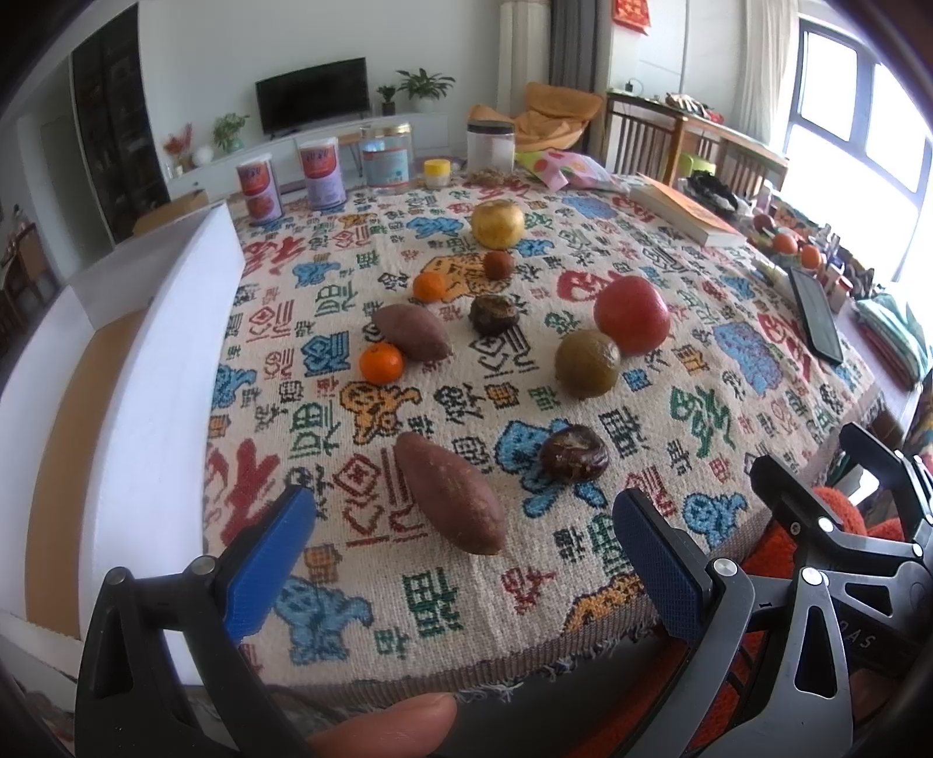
Question: which is smaller irl, the dull olive-green round fruit at (586, 363) or the glossy small orange tangerine
Answer: the glossy small orange tangerine

Question: If the dull olive-green round fruit at (586, 363) stays put, which way does the glossy small orange tangerine go to reach it, right or left?
Answer: right

